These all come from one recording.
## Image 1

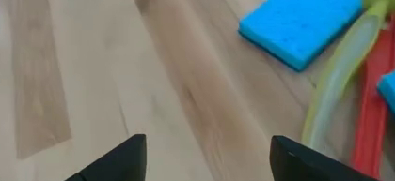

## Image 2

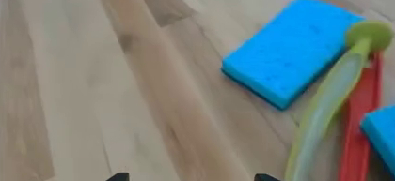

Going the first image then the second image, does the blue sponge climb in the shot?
No

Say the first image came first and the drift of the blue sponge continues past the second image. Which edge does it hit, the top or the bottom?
The bottom

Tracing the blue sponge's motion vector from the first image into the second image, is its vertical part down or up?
Down

